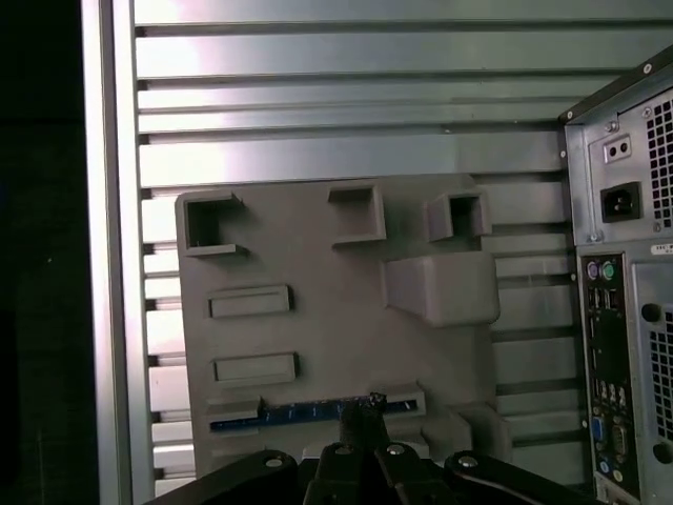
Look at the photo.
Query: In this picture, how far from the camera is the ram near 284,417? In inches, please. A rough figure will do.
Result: 11 inches.
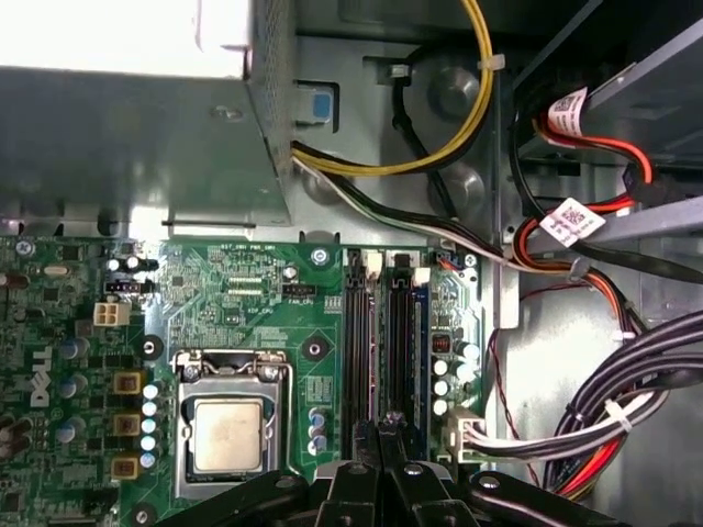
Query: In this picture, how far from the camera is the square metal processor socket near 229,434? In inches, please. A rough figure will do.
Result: 8 inches.
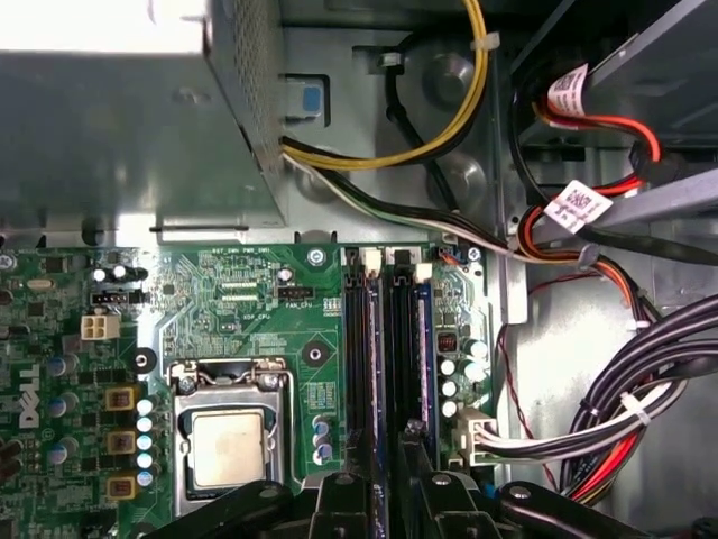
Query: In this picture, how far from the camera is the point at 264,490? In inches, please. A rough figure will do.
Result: 4 inches.
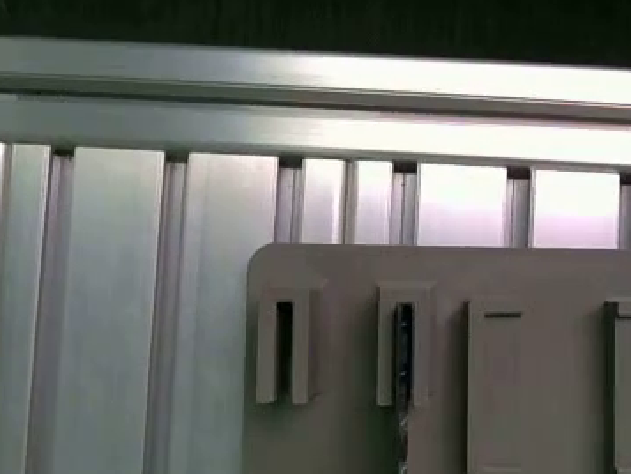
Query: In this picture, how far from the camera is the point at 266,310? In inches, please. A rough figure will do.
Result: 8 inches.
